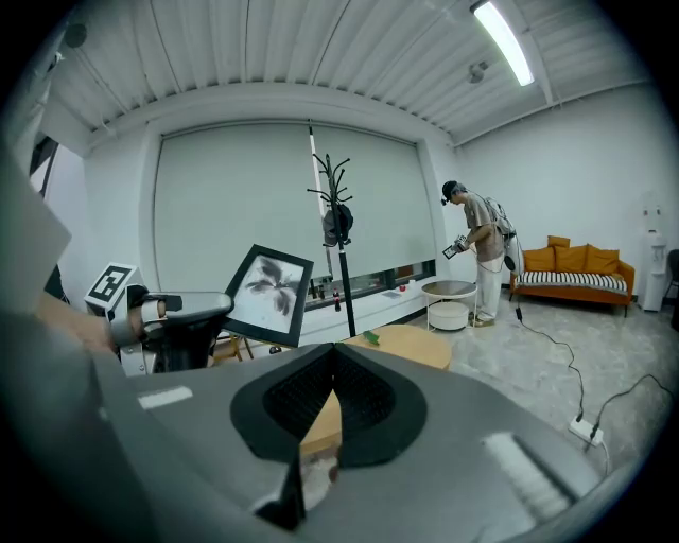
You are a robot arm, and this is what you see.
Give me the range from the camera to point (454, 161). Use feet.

The camera is 7.1 ft from point (454, 161).

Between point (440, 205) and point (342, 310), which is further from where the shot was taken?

Point (440, 205) is deeper.

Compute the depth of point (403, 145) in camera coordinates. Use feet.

Depth: 6.5 ft.

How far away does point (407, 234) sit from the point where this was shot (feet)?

That's 6.5 ft.

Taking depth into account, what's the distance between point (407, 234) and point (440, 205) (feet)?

2.3 ft

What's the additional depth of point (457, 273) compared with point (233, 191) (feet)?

About 2.7 ft.

